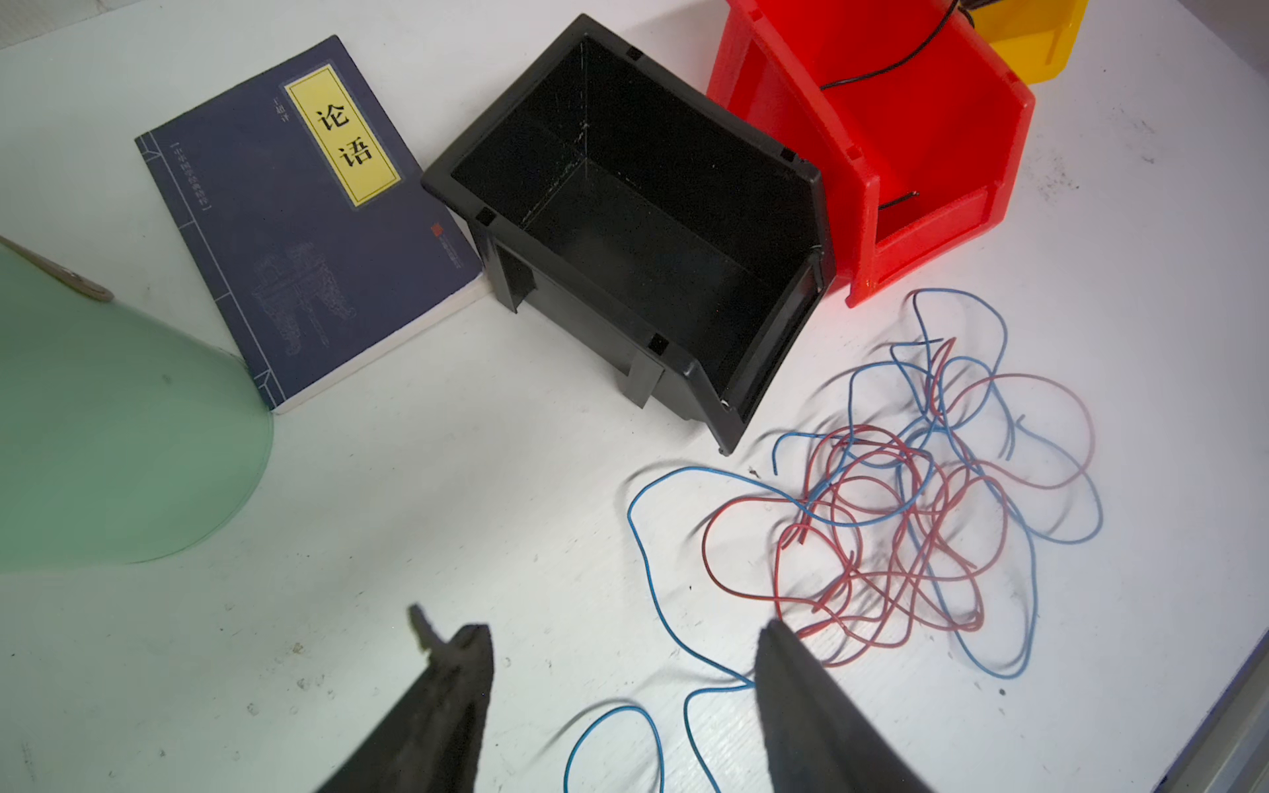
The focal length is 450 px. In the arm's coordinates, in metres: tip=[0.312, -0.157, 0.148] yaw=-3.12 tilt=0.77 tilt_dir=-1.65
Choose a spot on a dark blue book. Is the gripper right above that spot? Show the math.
Dark blue book: at (337, 260)
Where the gripper would land: (601, 581)
Error right in the picture: about -0.148 m
Error up in the picture: about 0.159 m
Picture right, in the arm's axes = (cos(yaw), sin(yaw)) = (cos(-3.12), sin(-3.12)) = (-1.000, -0.022)
Picture up, in the arm's axes = (-sin(yaw), cos(yaw)) = (0.022, -1.000)
Move = error right * picture right + error up * picture up = -0.148 * (-1.000, -0.022) + 0.159 * (0.022, -1.000) = (0.151, -0.156) m
New position = tip + move = (0.312, -0.157) + (0.151, -0.156) = (0.463, -0.313) m
Distance to move = sqrt(0.151^2 + (-0.156)^2) = 0.217 m
Lined up (within 0.02 m)? 0.217 >= 0.02, so no
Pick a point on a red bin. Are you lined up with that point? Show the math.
Red bin: at (922, 130)
Where the gripper would land: (601, 581)
Error right in the picture: about 0.204 m
Error up in the picture: about 0.253 m
Picture right, in the arm's axes = (cos(yaw), sin(yaw)) = (cos(-3.12), sin(-3.12)) = (-1.000, -0.022)
Picture up, in the arm's axes = (-sin(yaw), cos(yaw)) = (0.022, -1.000)
Move = error right * picture right + error up * picture up = 0.204 * (-1.000, -0.022) + 0.253 * (0.022, -1.000) = (-0.198, -0.257) m
New position = tip + move = (0.312, -0.157) + (-0.198, -0.257) = (0.114, -0.414) m
Distance to move = sqrt((-0.198)^2 + (-0.257)^2) = 0.324 m
Lined up (within 0.02 m)? 0.324 >= 0.02, so no
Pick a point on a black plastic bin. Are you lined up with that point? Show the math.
Black plastic bin: at (645, 216)
Where the gripper would land: (601, 581)
Error right in the picture: about 0.025 m
Error up in the picture: about 0.200 m
Picture right, in the arm's axes = (cos(yaw), sin(yaw)) = (cos(-3.12), sin(-3.12)) = (-1.000, -0.022)
Picture up, in the arm's axes = (-sin(yaw), cos(yaw)) = (0.022, -1.000)
Move = error right * picture right + error up * picture up = 0.025 * (-1.000, -0.022) + 0.200 * (0.022, -1.000) = (-0.021, -0.201) m
New position = tip + move = (0.312, -0.157) + (-0.021, -0.201) = (0.291, -0.358) m
Distance to move = sqrt((-0.021)^2 + (-0.201)^2) = 0.202 m
Lined up (within 0.02 m)? 0.202 >= 0.02, so no
